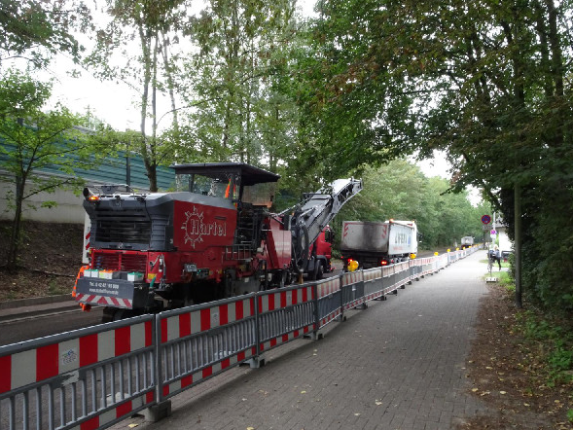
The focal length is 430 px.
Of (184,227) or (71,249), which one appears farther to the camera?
(71,249)

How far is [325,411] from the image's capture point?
14.9ft

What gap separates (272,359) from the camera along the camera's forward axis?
21.7 ft

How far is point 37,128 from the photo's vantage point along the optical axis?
13098 millimetres

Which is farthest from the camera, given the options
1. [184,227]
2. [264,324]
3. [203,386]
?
[184,227]

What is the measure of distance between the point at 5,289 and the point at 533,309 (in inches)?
545

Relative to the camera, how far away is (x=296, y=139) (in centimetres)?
1948

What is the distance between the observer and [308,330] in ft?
25.6

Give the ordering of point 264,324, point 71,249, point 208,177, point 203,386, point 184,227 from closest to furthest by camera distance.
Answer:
point 203,386 < point 264,324 < point 184,227 < point 208,177 < point 71,249

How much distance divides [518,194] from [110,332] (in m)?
10.1

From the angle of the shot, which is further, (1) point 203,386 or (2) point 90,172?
(2) point 90,172

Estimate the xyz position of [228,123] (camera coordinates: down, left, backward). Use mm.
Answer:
(-3618, 2297, -16914)

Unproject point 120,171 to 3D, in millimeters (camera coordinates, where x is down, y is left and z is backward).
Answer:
(-2107, 8102, -20940)

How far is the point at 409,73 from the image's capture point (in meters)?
7.63

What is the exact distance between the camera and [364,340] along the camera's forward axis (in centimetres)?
804

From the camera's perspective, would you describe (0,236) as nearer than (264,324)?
No

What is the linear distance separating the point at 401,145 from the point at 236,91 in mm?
6474

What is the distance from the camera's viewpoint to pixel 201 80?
15.9 m

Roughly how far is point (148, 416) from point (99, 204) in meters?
5.48

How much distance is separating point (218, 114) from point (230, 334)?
40.5ft

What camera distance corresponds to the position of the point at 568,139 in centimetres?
689

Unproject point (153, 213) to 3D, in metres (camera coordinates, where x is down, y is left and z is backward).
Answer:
(-0.03, 2.50, -8.05)

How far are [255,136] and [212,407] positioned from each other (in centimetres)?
1666
